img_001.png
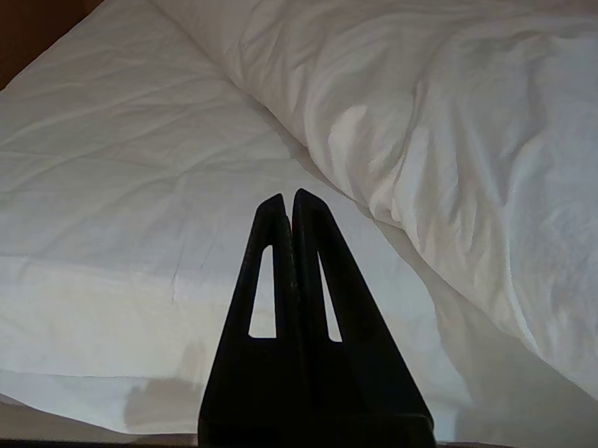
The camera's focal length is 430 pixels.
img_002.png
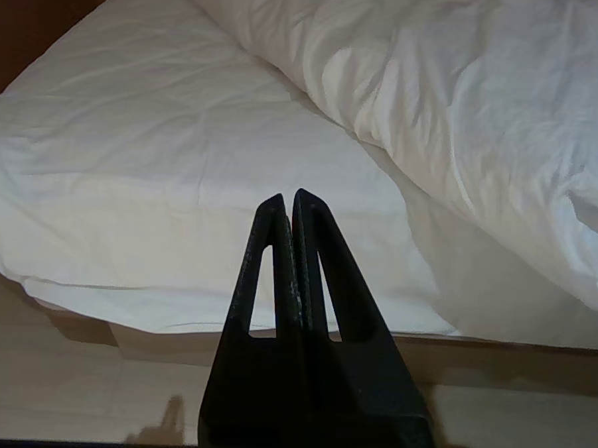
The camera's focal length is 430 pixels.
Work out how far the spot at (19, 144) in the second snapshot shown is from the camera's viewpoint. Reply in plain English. Depth: 55.5 centimetres.
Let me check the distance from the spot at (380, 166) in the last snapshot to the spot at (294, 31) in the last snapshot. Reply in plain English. Roughly 24.6 centimetres.
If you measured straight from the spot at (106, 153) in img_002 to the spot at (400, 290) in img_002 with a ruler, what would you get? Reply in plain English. Somewhere around 44.6 centimetres.
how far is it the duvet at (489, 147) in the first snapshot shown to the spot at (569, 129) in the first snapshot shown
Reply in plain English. The distance is about 6.0 centimetres.
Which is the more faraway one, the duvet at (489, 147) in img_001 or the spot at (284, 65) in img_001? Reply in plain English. I think the spot at (284, 65) in img_001.
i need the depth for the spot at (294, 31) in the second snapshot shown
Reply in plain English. Around 63.0 centimetres.
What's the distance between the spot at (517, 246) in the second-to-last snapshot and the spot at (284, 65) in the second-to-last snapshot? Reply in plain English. Roughly 34.5 centimetres in a straight line.
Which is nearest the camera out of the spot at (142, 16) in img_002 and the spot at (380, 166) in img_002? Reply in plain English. The spot at (380, 166) in img_002 is closer.
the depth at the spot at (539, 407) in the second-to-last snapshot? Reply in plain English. About 47.8 centimetres.
